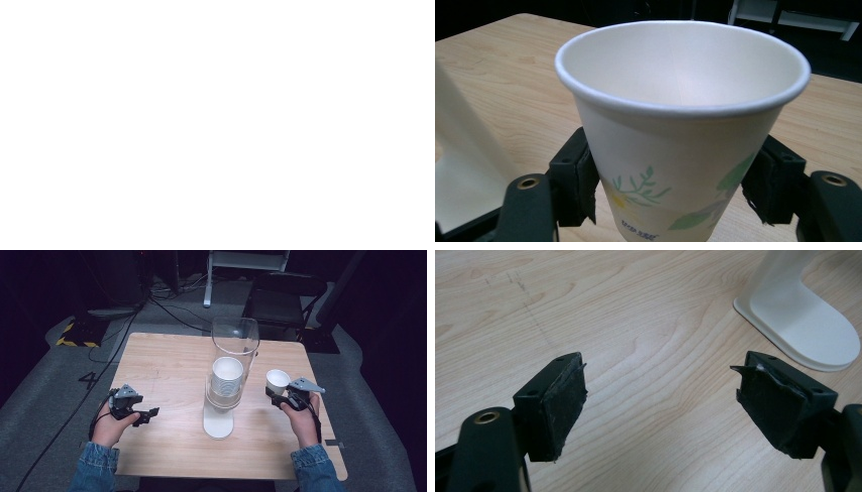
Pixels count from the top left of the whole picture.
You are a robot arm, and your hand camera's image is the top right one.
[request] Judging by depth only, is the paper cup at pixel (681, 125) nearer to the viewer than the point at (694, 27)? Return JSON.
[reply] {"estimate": true}
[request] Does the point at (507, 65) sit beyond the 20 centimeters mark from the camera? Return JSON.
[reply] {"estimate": true}
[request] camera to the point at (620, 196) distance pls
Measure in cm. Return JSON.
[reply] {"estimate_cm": 6.9}
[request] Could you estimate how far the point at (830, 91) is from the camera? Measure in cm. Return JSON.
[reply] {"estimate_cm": 32.5}
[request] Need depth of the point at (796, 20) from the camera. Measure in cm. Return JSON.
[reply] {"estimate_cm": 130.8}
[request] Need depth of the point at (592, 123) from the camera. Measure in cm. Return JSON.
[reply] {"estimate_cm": 5.5}
